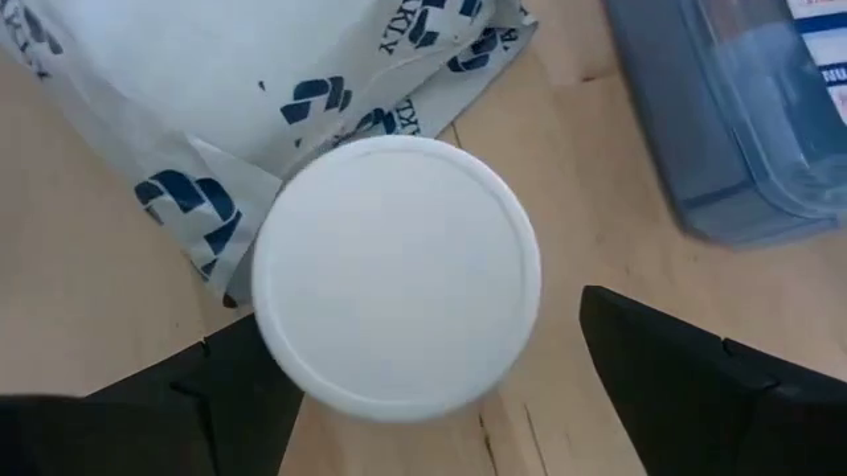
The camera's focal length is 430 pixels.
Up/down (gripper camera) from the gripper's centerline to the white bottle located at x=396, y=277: up
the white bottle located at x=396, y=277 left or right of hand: left
